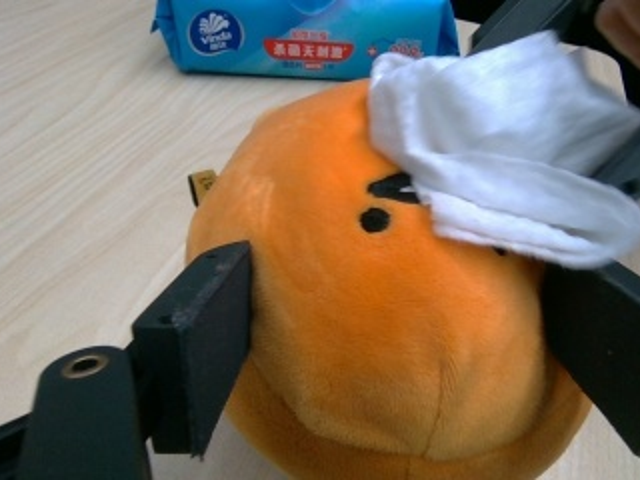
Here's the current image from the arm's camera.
1. Let me know the depth of the orange plush toy at pixel <387, 331>. A rough figure will do.
8 centimeters
2. Check: pixel <285, 39> nearer than 65 centimeters to camera?
Yes
3. If I'm looking through this camera, how far away is pixel <355, 229>? A rough figure will do.
9 centimeters
4. Determine whether pixel <213, 451> is positioned farther from the camera than pixel <353, 111>.
Yes
5. What is the depth value of pixel <243, 285>? A rough figure will do.
8 centimeters
6. The orange plush toy at pixel <387, 331> to pixel <355, 229>, how far? A rough figure will do.
2 centimeters
7. Please tell me the depth of pixel <389, 311> as seen from the camera. A rough figure will do.
8 centimeters
8. camera to pixel <437, 253> distance pls
A rough figure will do.
8 centimeters
